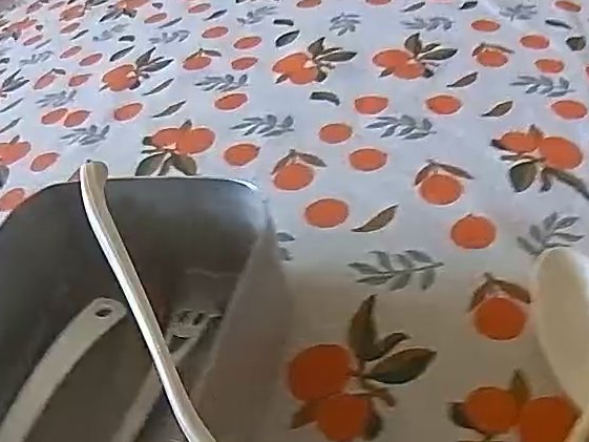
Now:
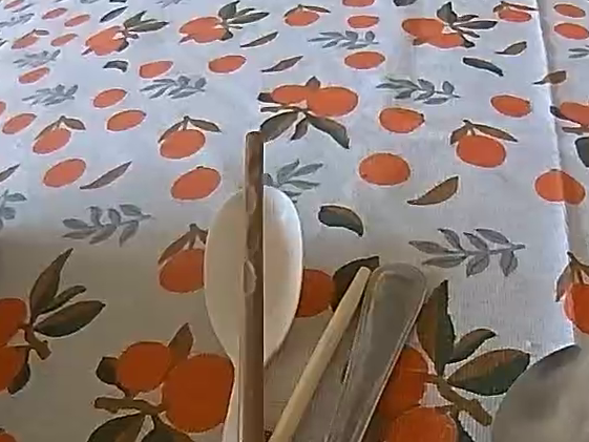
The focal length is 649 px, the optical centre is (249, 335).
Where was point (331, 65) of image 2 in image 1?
[542, 113]
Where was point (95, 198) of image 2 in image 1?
[373, 242]
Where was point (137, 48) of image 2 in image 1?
[337, 80]
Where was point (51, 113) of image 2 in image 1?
[277, 146]
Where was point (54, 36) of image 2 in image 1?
[229, 58]
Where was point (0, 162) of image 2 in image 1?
hidden
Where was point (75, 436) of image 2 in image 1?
out of view
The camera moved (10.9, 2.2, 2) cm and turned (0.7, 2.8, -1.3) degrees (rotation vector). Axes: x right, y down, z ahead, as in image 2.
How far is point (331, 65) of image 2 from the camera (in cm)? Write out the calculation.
Same point in image 1: (542, 113)
Lens distortion: too large to triangulate
Depth ≈ 31.1 cm
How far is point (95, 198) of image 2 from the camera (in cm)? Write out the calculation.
Same point in image 1: (373, 242)
Lens distortion: too large to triangulate
Depth ≈ 26.7 cm
